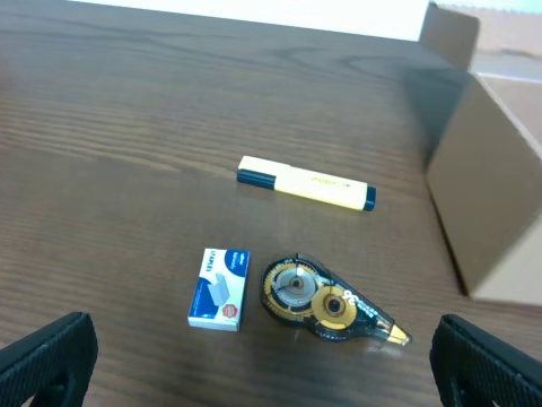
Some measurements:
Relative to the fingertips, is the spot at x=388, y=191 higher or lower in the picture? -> higher
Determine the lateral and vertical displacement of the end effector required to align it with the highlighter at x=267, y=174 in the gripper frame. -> 0.5 centimeters to the right, 4.1 centimeters down
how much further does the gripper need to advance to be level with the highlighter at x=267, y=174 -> 21.7 centimeters
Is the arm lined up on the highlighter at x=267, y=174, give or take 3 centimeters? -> no
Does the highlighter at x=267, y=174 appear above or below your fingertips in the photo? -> above
